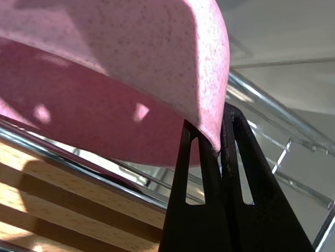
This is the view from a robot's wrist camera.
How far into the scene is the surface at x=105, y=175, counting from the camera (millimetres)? 138mm.
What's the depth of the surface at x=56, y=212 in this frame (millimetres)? 137mm.
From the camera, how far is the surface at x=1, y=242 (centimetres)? 14cm.
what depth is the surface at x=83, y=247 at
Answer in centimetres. 14cm.
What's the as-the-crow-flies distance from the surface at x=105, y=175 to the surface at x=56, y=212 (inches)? 1in.
